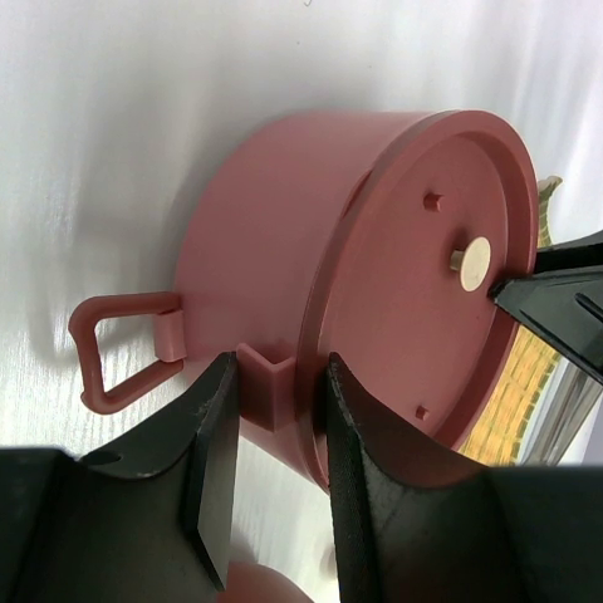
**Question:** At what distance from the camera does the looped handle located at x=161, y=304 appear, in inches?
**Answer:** The camera is 6.4in from the looped handle located at x=161, y=304.

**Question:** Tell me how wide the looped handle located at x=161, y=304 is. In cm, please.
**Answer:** 3.5cm or so.

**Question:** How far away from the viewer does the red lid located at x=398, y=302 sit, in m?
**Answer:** It's about 0.169m away.

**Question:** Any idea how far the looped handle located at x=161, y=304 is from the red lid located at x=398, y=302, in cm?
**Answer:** Somewhere around 8.1cm.

